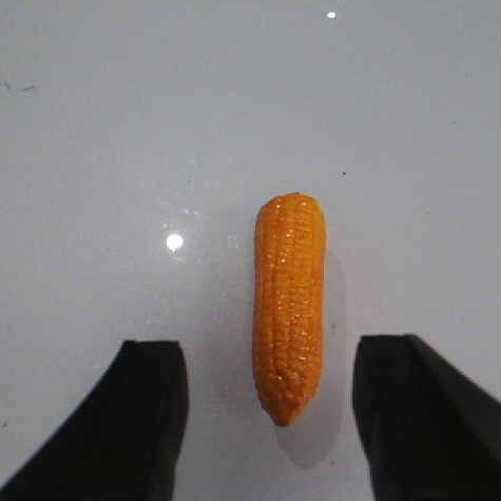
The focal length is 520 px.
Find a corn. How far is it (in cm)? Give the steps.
Pixel: (290, 236)
Edge pixels: (286, 424), (291, 193)
Span in the image = sqrt((291 - 286)^2 + (424 - 193)^2) = 231 px
True span ≈ 12.7 cm
Depth = focal length * true span / span in the image = 520 * 12.7 / 231 = 28.6 cm
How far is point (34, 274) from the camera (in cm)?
34.9
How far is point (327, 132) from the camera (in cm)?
39.4
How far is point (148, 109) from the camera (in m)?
0.421
